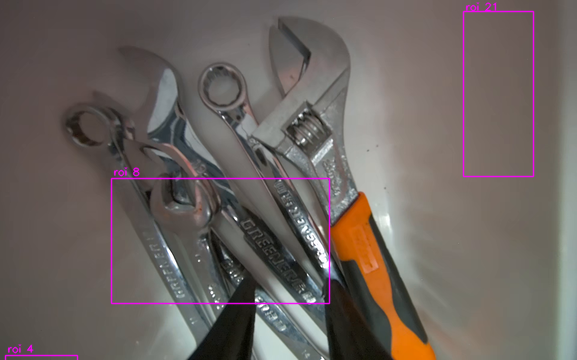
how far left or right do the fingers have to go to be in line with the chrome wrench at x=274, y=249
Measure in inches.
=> left: 0.3 inches
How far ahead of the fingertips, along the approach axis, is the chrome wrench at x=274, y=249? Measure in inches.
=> 0.7 inches
